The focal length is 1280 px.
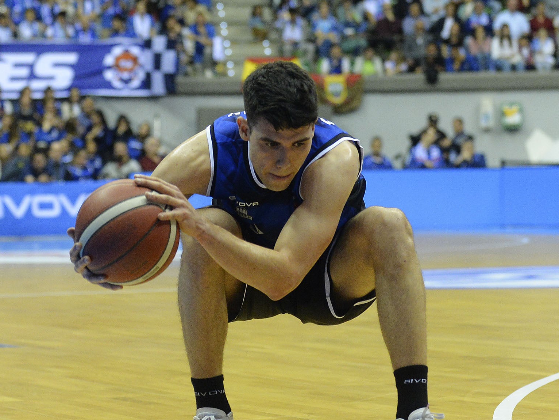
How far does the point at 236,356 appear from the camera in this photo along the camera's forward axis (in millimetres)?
6846

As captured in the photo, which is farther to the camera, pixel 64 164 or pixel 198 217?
pixel 64 164

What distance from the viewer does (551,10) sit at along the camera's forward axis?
22.0 metres

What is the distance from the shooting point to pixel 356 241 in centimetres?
413

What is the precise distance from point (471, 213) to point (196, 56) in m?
5.57

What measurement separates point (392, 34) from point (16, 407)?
56.3ft

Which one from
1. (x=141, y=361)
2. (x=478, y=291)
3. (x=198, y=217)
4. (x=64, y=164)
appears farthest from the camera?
(x=64, y=164)

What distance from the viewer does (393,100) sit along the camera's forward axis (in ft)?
70.3

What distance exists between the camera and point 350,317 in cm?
444

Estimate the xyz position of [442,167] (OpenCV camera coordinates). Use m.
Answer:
(2.54, -0.65, 19.72)

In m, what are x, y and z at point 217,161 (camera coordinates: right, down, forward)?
(-0.20, -0.16, 4.14)

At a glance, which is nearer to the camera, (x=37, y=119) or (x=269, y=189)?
(x=269, y=189)

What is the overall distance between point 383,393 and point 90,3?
687 inches

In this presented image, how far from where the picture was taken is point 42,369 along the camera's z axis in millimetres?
6360

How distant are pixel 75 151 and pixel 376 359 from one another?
13.6 meters

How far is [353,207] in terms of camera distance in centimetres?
430

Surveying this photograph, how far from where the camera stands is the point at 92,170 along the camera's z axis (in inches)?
773

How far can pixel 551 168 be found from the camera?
1954cm

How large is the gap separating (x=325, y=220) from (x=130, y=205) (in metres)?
0.59

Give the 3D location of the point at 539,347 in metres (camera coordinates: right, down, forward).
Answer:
(1.42, 0.75, 6.97)

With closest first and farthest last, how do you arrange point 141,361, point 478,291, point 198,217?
point 198,217 → point 141,361 → point 478,291

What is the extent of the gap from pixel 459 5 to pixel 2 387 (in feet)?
57.1
